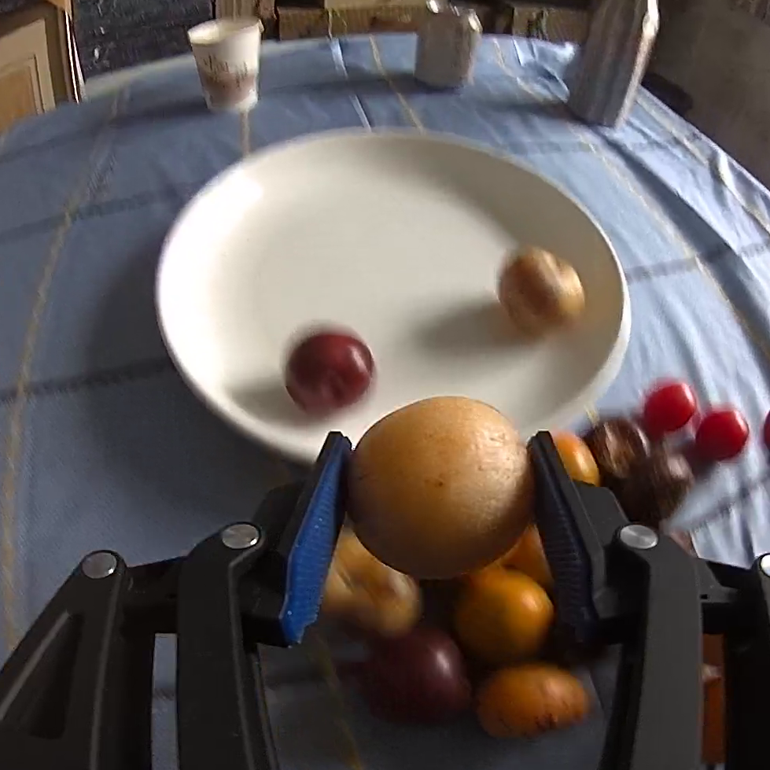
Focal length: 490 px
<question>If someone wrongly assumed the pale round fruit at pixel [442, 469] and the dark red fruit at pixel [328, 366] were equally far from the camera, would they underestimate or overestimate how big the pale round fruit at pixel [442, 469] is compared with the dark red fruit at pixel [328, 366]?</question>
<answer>overestimate</answer>
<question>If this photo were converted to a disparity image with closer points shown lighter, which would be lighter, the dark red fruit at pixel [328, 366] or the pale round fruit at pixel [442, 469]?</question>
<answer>the pale round fruit</answer>
